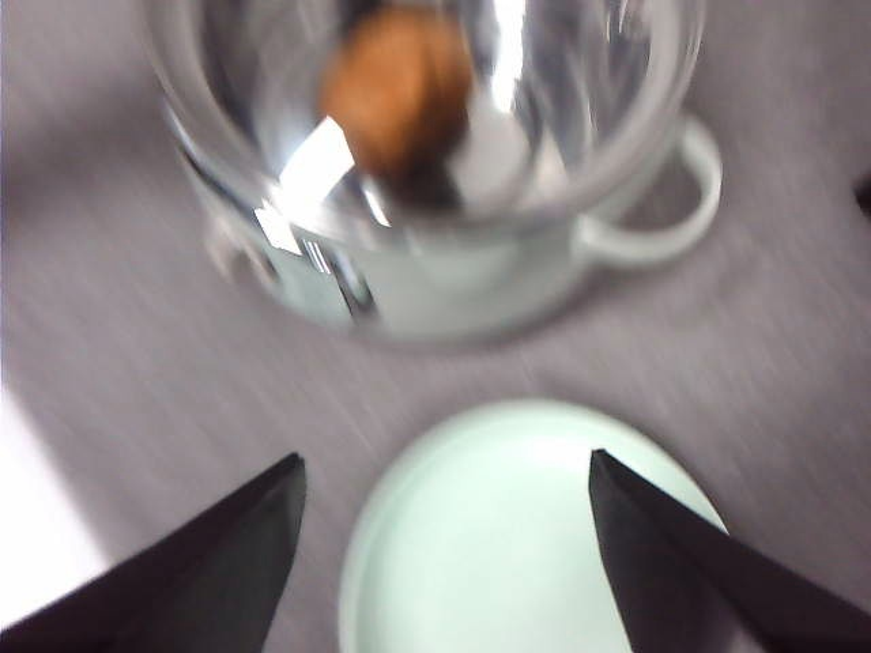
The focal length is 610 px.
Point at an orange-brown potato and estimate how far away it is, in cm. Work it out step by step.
Location: (398, 85)
Opposite edges: (342, 125), (465, 43)
Apparent size = √((465 - 342)² + (125 - 43)²) = 148 px
Actual size ≈ 7.8 cm
Distance = focal length · actual size / apparent size = 610 · 7.8 / 148 = 32.1 cm
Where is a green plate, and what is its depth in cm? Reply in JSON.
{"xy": [472, 558], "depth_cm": 32.2}
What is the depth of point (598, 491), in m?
0.119
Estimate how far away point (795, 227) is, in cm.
39.7
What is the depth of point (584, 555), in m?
0.326
